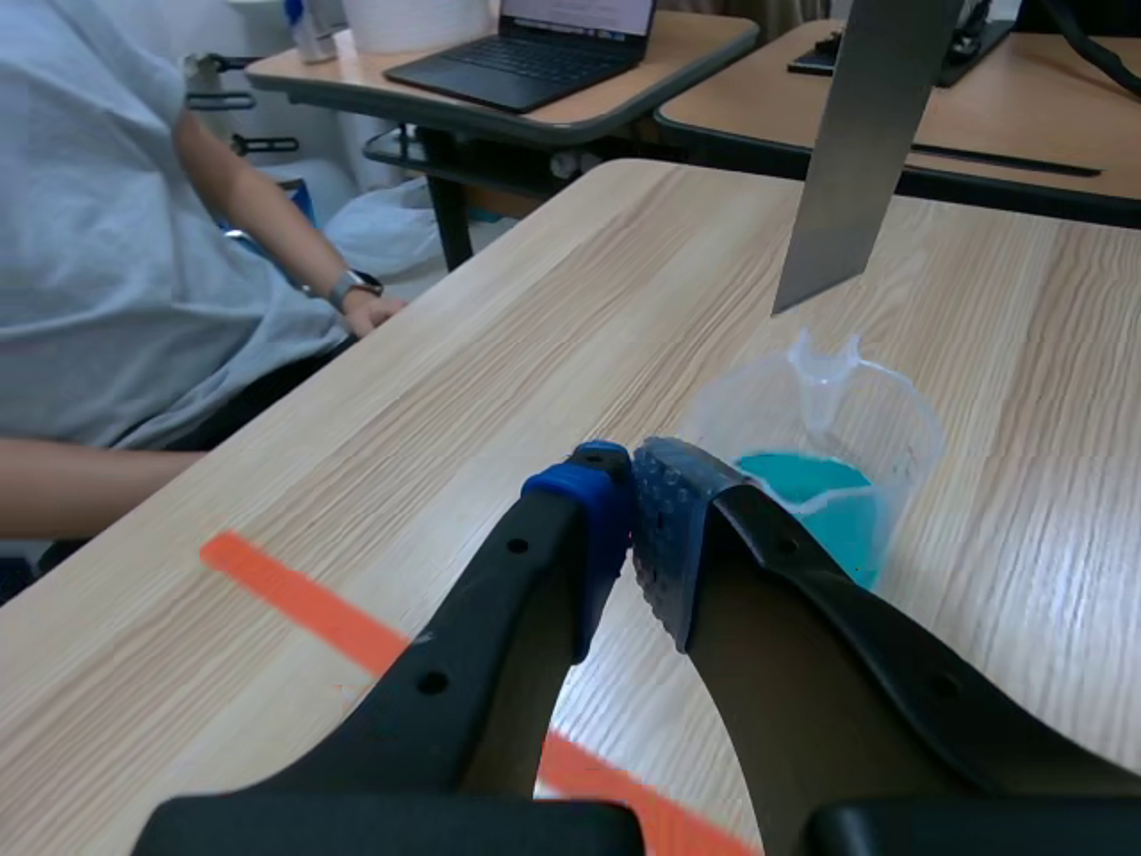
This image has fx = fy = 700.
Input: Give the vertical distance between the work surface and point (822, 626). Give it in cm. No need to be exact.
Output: Its height is 21 cm.
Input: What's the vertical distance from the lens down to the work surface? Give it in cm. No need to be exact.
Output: The camera is at 27 cm.
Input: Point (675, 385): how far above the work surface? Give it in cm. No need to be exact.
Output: It's 0 cm up.
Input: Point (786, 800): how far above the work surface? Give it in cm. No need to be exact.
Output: It's 18 cm up.
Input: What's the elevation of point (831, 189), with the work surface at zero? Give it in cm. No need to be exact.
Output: It's 18 cm up.
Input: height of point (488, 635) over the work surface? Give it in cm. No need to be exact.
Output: It's 21 cm up.
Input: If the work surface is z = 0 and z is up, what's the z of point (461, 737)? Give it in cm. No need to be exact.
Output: Its height is 22 cm.
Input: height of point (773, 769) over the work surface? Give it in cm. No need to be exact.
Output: Its height is 18 cm.
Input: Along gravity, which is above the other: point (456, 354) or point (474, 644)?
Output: It's point (474, 644).
